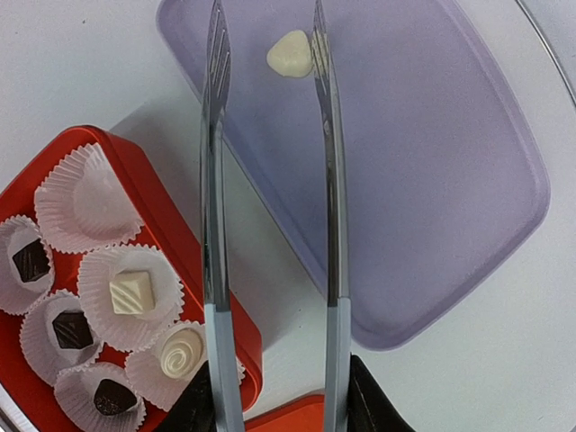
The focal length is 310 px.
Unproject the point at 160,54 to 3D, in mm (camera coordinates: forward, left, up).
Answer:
(187, 85, 114)

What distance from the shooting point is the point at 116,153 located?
140 mm

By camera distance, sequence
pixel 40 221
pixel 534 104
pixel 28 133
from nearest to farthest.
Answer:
pixel 40 221
pixel 28 133
pixel 534 104

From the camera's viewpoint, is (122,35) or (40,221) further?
(122,35)

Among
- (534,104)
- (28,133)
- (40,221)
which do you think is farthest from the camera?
(534,104)

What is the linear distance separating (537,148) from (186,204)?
0.289 metres

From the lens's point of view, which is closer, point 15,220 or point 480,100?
point 15,220

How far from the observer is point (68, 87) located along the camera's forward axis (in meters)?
0.183

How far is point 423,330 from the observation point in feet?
0.660

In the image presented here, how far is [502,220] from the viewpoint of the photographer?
20.9 centimetres

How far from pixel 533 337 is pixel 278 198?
29.0 cm

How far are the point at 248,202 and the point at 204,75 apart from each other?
0.297 feet

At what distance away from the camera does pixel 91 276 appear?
0.175m

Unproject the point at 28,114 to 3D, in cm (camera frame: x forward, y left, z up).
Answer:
(18.2, 20.4, 8.2)

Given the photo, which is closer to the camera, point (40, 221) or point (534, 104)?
point (40, 221)

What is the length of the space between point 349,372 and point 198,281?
96 mm

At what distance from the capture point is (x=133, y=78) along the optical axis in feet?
0.612

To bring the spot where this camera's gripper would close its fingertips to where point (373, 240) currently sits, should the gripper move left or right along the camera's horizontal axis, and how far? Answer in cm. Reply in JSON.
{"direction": "right", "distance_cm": 6.3}

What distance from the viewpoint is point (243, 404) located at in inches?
6.01

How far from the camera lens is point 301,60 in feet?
0.579

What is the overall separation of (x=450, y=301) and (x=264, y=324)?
0.141 metres

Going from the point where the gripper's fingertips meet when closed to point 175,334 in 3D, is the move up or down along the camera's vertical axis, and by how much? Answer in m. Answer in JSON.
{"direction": "down", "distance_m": 0.027}

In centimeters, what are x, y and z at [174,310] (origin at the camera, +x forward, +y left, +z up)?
(17.9, 6.7, -5.8)

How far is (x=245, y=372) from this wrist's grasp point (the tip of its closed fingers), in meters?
0.103

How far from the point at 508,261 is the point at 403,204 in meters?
0.120

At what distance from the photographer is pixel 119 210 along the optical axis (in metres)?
0.187

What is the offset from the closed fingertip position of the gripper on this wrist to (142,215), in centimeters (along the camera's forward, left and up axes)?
(4.4, 6.6, 5.3)
